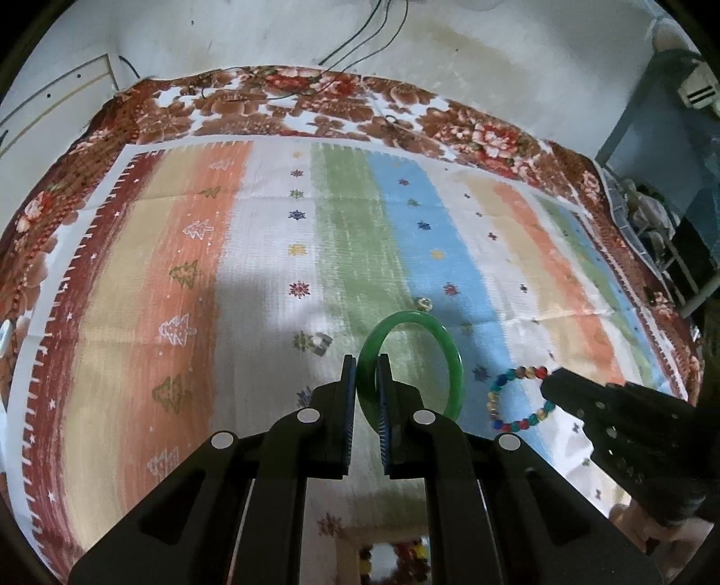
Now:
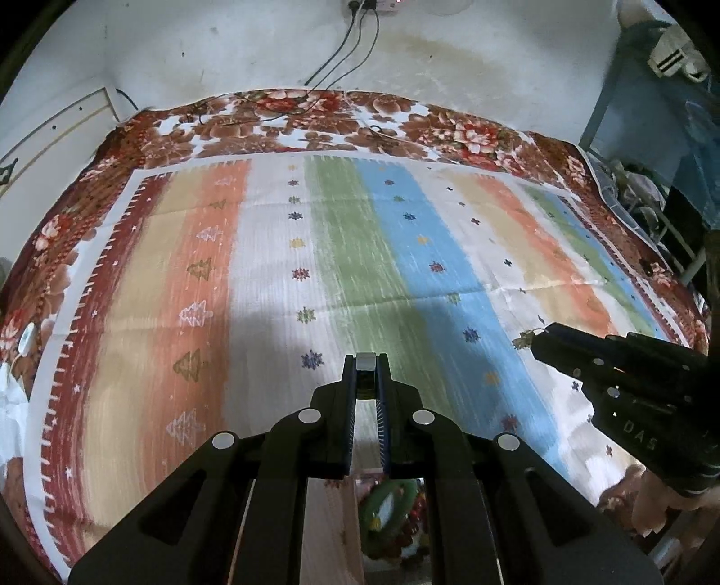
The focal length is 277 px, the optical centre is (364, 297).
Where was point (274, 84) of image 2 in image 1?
[286, 61]
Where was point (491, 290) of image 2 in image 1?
[505, 320]
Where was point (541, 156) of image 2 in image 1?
[558, 167]
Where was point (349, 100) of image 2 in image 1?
[365, 85]
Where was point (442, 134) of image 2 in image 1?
[460, 132]
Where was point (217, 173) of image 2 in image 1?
[213, 154]
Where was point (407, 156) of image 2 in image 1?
[422, 153]
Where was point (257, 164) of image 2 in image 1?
[258, 147]
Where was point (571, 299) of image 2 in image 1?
[580, 332]
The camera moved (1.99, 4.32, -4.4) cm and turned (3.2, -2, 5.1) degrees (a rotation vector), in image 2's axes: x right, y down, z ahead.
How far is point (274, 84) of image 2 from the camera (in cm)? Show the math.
In image 1: (286, 61)
Lens distortion: too large to triangulate
Depth by eye ~ 72.0 cm
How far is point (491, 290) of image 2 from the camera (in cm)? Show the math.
In image 1: (505, 320)
Lens distortion: too large to triangulate
Depth by eye ~ 38.1 cm
